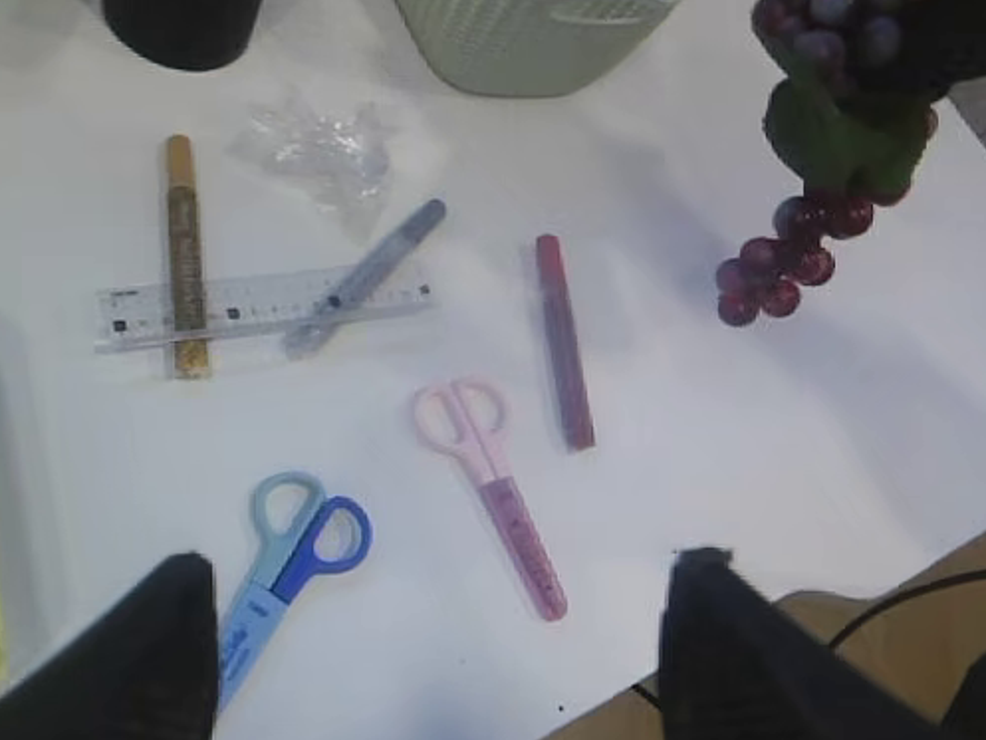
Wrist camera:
<question>If the gripper sweeps from the far right of the camera view to the far left, does it pass the blue scissors before or after passing its current position?</question>
<answer>After.</answer>
<question>If only the gripper can be moved, which way, left or right, should it go in the camera image to line up with the blue scissors?</question>
<answer>Left.</answer>
